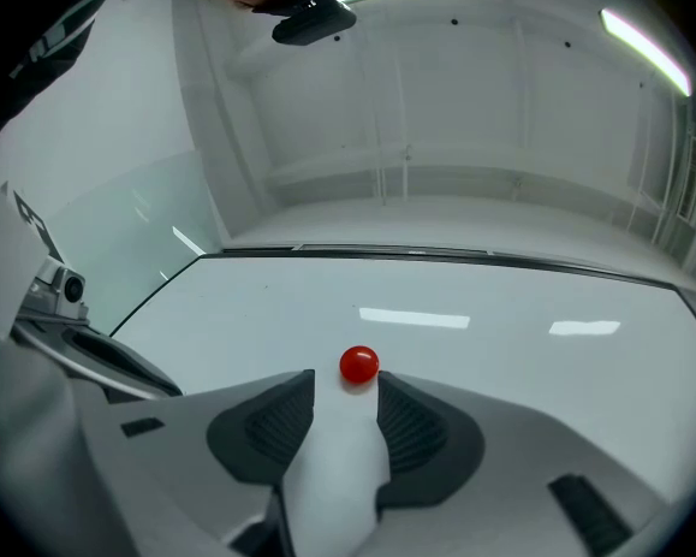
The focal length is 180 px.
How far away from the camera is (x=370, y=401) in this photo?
110 mm

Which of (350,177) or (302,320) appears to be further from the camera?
(350,177)

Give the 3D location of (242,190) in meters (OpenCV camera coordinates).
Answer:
(-1.228, -1.030, 1.822)

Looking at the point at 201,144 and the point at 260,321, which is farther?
the point at 201,144

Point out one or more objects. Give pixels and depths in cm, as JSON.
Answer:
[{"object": "magnet", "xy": [357, 363], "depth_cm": 12.0}]

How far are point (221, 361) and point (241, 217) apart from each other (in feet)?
7.103

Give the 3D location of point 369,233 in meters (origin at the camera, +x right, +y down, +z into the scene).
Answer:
(0.134, -0.276, 1.101)

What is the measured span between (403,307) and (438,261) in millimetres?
93

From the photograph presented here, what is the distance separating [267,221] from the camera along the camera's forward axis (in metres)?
1.821

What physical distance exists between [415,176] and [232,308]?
1860mm

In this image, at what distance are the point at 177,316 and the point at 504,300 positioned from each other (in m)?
0.453

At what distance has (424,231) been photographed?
102.7cm

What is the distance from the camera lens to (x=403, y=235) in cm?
102.8

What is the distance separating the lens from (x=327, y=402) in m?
0.114

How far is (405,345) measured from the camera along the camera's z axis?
0.140 meters

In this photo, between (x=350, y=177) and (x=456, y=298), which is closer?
(x=456, y=298)

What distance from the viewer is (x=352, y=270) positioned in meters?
0.240

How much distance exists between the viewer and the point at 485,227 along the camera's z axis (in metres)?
0.991
